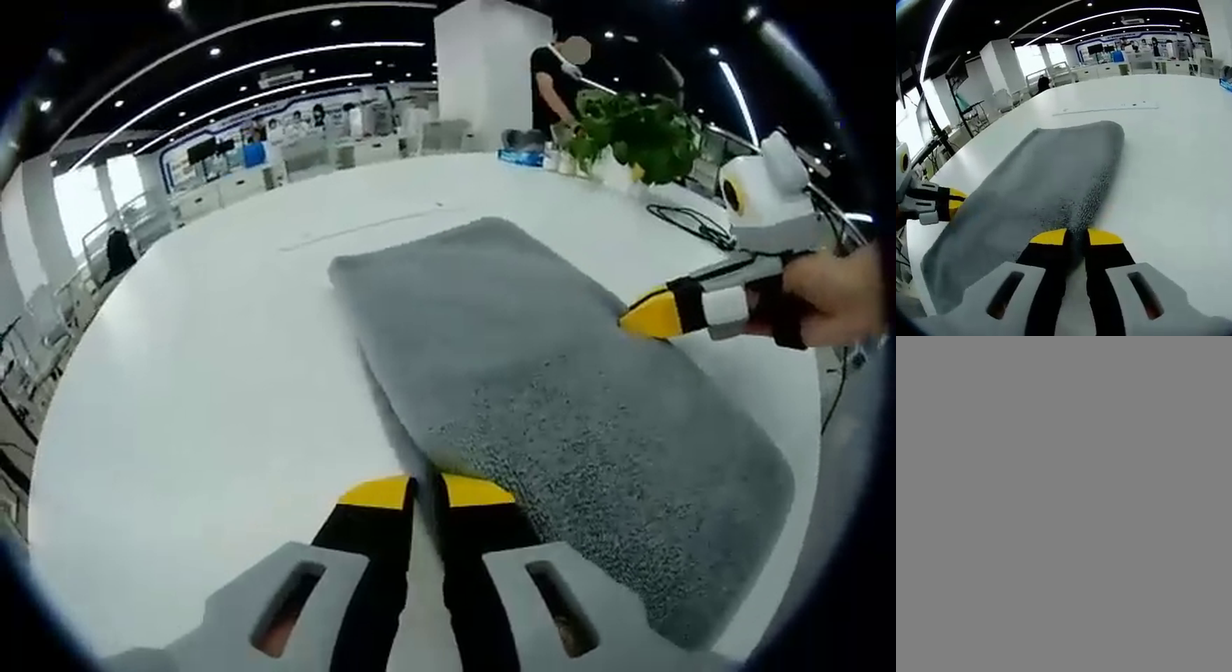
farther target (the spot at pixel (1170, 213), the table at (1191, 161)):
the table at (1191, 161)
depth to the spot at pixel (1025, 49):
169.9 in
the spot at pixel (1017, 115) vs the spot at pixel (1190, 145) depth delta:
17.3 in
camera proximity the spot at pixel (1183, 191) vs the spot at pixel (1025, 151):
the spot at pixel (1183, 191)
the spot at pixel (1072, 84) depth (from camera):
33.6 in
